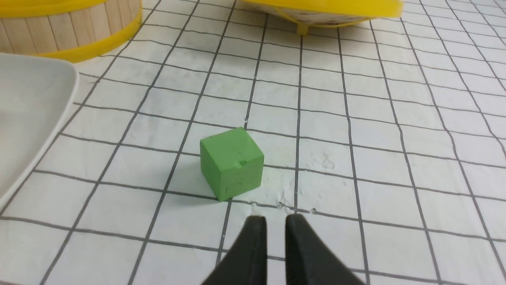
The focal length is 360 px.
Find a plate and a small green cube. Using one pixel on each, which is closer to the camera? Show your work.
Plate: at (39, 79), depth ≈ 31.0 cm
Small green cube: at (231, 152), depth ≈ 24.6 cm
Comparison: 24.6 < 31.0
Closer: small green cube
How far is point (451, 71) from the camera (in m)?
0.420
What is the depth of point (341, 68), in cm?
40.4
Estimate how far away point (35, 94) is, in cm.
30.5
